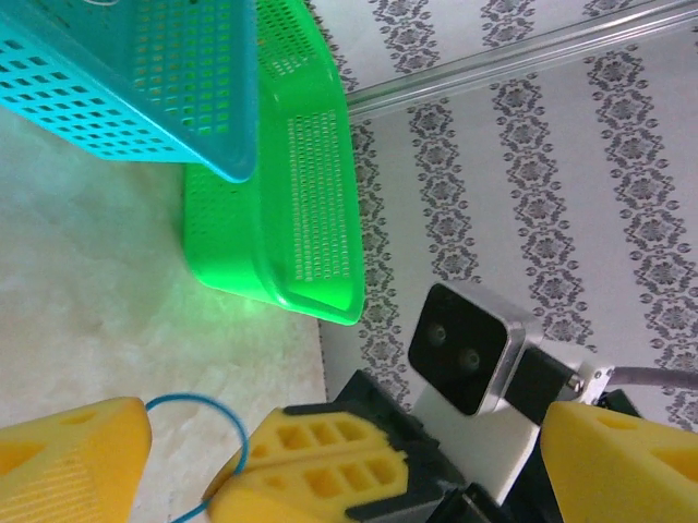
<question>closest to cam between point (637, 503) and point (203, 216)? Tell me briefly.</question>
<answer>Closer: point (637, 503)</answer>
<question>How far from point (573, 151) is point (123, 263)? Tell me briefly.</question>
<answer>It comes to 60.9 cm.</answer>
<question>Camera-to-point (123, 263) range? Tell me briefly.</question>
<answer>Point (123, 263) sits about 31.5 cm away.</answer>
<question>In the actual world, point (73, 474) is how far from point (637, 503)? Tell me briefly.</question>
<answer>Somewhere around 9.0 cm.</answer>
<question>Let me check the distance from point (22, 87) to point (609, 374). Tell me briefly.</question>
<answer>My estimate is 30.2 cm.</answer>
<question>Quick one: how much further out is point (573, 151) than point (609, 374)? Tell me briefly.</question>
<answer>Point (573, 151) is 46.5 cm farther back.</answer>
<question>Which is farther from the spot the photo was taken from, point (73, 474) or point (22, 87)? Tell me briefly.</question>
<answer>Point (22, 87) lies farther out.</answer>
